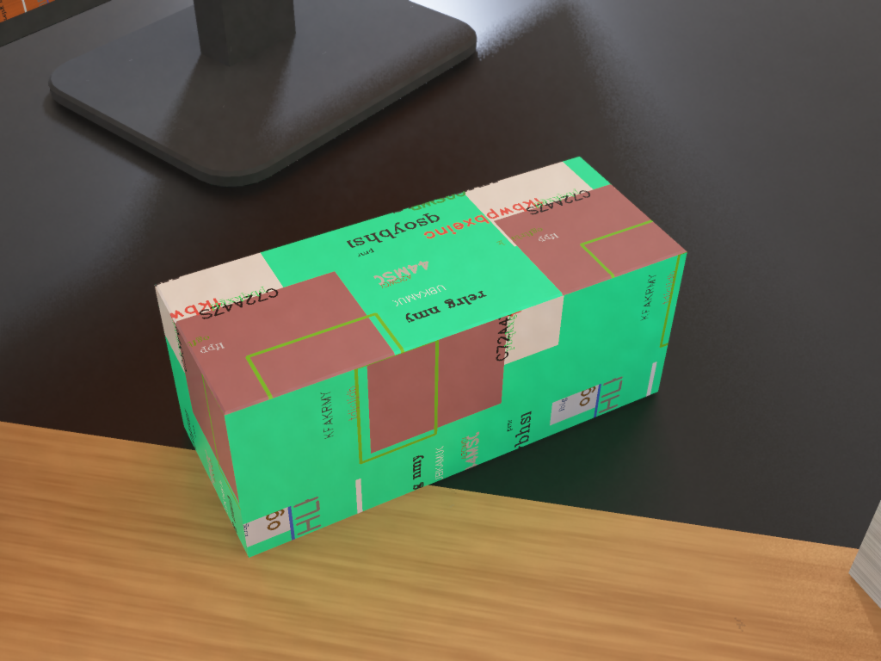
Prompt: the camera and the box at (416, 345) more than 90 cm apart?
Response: no

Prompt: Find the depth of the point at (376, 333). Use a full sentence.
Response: The depth of the point at (376, 333) is 37.4 cm.

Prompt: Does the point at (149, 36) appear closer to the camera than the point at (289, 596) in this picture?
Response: no

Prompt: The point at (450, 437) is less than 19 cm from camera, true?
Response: no

